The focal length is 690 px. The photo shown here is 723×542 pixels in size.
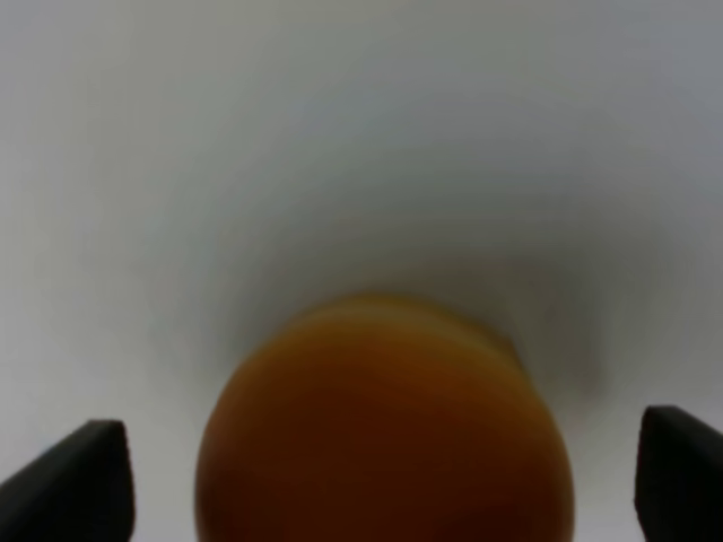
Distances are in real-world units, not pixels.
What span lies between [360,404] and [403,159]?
0.051 m

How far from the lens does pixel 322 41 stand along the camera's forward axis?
13.2cm

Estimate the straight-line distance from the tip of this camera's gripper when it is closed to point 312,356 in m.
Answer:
0.019

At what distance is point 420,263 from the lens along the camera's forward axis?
0.143 metres

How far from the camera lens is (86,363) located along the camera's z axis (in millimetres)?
154

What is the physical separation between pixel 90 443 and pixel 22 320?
0.191 feet

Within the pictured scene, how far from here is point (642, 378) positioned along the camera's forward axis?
5.74 inches

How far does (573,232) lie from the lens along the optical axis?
5.46 inches

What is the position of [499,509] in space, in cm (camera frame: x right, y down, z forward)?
(2.2, 3.8, 11.2)

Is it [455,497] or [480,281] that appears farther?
[480,281]

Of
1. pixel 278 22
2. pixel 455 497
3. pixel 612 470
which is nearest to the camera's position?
pixel 455 497

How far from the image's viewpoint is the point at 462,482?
112mm

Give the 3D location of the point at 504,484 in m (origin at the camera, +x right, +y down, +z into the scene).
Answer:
(0.023, 0.035, 0.113)

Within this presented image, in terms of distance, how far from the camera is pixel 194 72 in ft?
0.444

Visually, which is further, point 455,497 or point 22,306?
point 22,306

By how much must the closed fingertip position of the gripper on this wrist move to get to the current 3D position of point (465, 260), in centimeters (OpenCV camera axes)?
(1.9, -3.2, 2.2)

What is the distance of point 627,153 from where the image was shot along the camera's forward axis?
13.4cm

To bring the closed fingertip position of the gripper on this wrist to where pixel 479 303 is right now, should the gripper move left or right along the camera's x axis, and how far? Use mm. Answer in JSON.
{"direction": "right", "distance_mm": 22}

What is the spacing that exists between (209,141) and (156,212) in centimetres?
1.9

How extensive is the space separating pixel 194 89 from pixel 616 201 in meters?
0.086

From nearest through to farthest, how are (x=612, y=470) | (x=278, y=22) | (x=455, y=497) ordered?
(x=455, y=497) < (x=278, y=22) < (x=612, y=470)

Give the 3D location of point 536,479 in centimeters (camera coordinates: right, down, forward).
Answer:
(2.9, 3.5, 11.6)

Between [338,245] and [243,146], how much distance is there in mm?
28

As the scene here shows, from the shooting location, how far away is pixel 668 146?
13.3cm

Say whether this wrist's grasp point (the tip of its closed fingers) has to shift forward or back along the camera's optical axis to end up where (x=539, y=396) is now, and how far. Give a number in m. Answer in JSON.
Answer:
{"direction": "forward", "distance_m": 0.023}

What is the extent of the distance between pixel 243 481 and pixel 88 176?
70mm

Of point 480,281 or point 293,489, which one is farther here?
point 480,281
